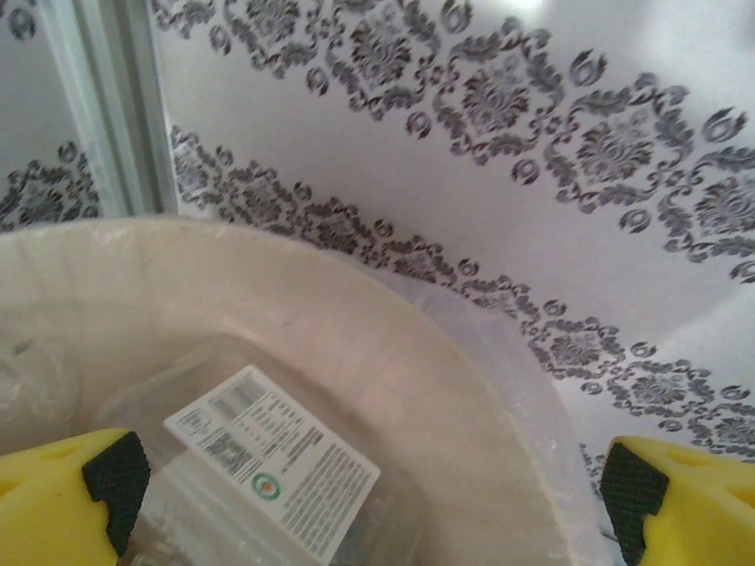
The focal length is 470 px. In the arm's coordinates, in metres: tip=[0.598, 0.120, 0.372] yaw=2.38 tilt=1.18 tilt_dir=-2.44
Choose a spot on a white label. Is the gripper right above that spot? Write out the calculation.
White label: pixel (287, 462)
Spot straight below the gripper: (298, 561)
Offset right in the image ≈ -0.008 m
Offset up in the image ≈ 0.038 m
Image right, in the arm's axes = (cos(yaw), sin(yaw)) = (cos(2.38), sin(2.38)) = (-0.724, 0.690)
Image up, in the arm's axes = (-sin(yaw), cos(yaw)) = (-0.690, -0.724)
Move = offset right * image right + offset up * image up = -0.008 * (-0.724, 0.690) + 0.038 * (-0.690, -0.724) = (-0.020, -0.033) m
Target = tip + move = (0.598, 0.120) + (-0.020, -0.033) = (0.578, 0.087) m
Length of the move = sqrt((-0.020)^2 + (-0.033)^2) = 0.039 m
Lined up (within 0.02 m)? 0.039 >= 0.02, so no
